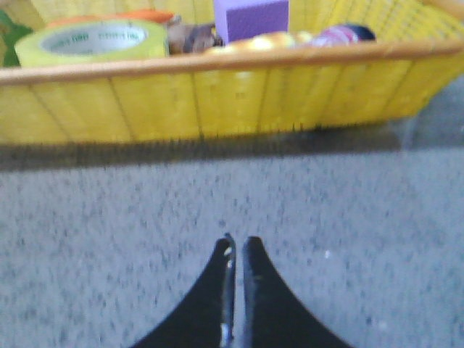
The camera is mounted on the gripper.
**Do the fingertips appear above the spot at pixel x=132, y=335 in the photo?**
Yes.

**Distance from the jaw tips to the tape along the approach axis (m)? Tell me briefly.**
0.240m.

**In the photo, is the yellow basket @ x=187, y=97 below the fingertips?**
No.

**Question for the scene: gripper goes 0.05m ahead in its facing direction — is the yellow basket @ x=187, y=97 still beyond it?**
Yes

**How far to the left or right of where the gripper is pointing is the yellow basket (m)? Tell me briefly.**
It's 0.027m left.

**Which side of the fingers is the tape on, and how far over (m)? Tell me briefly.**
Looks like 0.109m left.

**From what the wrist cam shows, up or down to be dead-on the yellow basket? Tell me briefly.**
Move up in the image.

